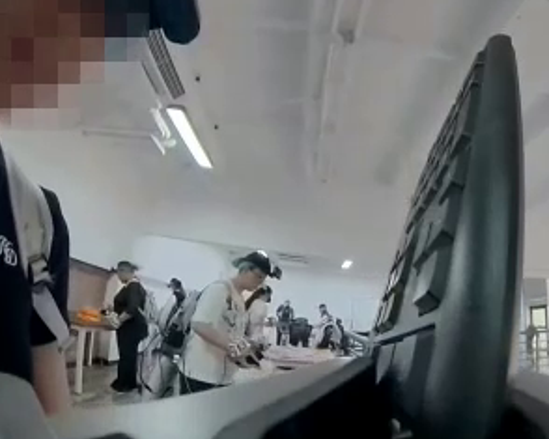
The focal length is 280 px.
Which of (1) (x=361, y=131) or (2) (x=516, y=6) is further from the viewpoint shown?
(1) (x=361, y=131)

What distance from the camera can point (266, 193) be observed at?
4.80m

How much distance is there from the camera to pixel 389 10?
6.139 feet

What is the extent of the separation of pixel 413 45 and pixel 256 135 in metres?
2.29

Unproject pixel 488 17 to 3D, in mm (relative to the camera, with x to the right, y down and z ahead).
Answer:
(1547, -1748, 1547)

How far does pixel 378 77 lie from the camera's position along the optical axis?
100.14 inches

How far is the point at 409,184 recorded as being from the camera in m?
4.08

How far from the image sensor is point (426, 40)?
6.538ft

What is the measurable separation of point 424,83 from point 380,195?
2376 mm

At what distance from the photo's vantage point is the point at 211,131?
390.1 cm

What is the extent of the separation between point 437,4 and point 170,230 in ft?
15.36

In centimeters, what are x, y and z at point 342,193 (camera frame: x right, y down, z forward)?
(109.0, -43.7, 460.6)

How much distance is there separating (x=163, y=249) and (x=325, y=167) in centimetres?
299.2

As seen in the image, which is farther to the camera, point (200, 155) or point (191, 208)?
point (191, 208)

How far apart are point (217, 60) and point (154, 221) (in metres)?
2.94

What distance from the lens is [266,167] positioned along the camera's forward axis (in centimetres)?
452.6

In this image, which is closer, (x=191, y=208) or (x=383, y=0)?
(x=383, y=0)

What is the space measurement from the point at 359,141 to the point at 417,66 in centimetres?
137.6

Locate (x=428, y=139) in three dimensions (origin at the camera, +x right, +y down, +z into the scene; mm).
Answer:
(1881, -1071, 3143)

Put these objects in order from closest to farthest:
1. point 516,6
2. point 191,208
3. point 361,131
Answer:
point 516,6, point 361,131, point 191,208

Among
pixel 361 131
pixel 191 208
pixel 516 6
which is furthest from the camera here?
pixel 191 208

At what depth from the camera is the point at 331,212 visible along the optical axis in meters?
4.64

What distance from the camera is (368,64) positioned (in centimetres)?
244.1
